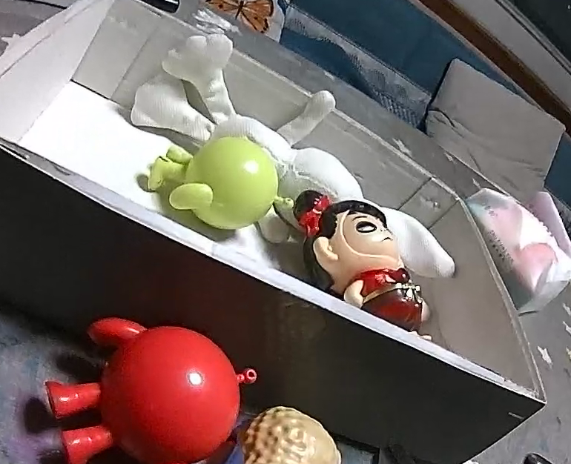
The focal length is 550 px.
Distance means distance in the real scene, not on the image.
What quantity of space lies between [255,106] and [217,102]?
0.03 meters

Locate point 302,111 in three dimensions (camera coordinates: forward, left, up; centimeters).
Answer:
(34.9, -1.0, 7.8)

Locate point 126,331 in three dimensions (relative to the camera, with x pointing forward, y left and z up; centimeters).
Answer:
(18.2, 5.5, -3.3)

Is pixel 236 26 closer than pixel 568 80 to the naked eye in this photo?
Yes

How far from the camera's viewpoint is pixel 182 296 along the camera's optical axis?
0.19 meters

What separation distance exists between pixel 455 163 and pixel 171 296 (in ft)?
2.07

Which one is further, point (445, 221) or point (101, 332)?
point (445, 221)

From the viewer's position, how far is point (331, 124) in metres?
0.36

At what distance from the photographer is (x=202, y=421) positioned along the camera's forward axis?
0.17m

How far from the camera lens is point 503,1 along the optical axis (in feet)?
8.10

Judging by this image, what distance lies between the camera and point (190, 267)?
0.18 m

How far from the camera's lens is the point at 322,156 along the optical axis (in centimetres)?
34.2

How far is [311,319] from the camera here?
0.19 m

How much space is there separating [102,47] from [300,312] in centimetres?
22.7

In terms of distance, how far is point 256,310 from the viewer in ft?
0.63

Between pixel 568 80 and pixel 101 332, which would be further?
pixel 568 80

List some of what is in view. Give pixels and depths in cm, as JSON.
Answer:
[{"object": "box", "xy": [177, 277], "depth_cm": 18.3}]

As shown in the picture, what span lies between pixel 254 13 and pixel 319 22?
1.324 feet
